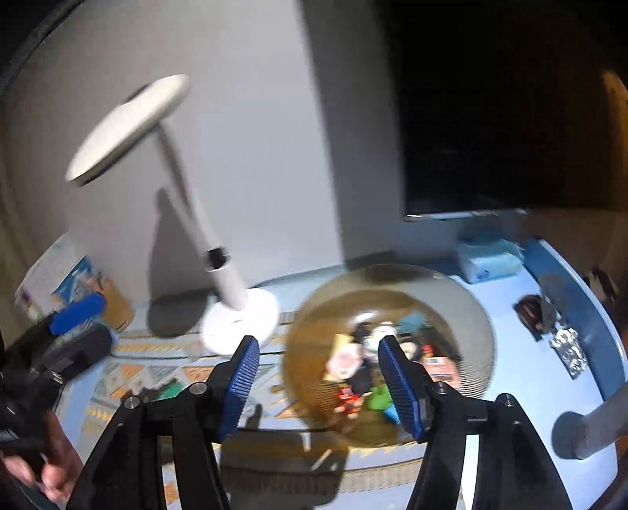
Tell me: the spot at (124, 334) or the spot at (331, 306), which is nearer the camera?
The spot at (331, 306)
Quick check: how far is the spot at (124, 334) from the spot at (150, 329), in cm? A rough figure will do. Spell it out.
Eleven centimetres
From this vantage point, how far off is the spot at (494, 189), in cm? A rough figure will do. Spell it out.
Twenty-six centimetres
